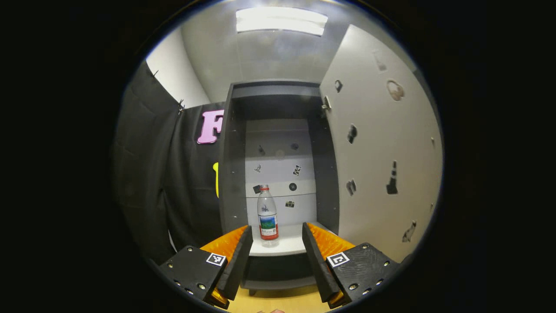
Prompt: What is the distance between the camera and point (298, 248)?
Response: about 340mm

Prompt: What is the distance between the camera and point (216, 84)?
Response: about 2507mm

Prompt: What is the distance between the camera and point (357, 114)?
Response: about 299mm

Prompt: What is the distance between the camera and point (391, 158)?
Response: about 196mm

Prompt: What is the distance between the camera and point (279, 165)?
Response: about 709mm

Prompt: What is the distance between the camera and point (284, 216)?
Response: about 649mm

